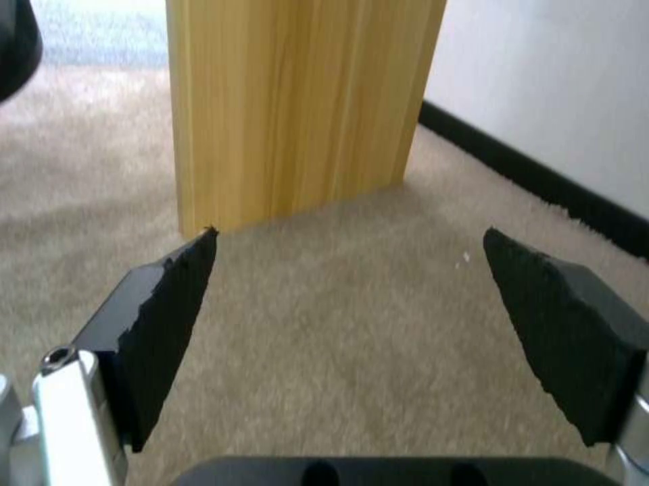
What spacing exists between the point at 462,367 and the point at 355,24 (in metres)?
0.338

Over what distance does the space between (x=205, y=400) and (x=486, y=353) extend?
290 mm

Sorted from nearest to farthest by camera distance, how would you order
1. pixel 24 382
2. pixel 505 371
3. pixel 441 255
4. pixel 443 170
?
pixel 24 382 < pixel 505 371 < pixel 441 255 < pixel 443 170

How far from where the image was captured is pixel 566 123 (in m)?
0.655

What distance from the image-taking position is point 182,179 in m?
0.374

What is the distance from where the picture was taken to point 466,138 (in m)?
0.798

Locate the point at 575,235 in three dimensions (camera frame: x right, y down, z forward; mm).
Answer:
(459, -10, 599)

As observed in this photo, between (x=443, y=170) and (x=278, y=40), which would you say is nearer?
(x=278, y=40)

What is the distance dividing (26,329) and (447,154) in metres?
0.759

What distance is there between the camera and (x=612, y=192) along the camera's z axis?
617 mm

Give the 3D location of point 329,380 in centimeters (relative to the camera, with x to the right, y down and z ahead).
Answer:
(0.4, 9.4, 30.1)

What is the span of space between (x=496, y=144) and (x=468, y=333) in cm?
50.3

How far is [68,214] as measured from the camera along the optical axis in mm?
400

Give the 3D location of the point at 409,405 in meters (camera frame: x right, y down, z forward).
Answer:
(0.076, 0.111, 0.298)

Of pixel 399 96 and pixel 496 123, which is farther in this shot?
pixel 496 123

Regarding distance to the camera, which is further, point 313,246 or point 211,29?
point 313,246

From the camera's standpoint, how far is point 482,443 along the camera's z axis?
286 mm

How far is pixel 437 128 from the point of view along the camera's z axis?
85.1 cm

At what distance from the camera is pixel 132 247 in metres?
0.381

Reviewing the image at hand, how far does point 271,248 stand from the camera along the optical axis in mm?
412

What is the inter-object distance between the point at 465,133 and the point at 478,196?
22.0cm

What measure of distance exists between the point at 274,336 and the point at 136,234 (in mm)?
208

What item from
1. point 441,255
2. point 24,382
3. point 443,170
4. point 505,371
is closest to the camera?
point 24,382
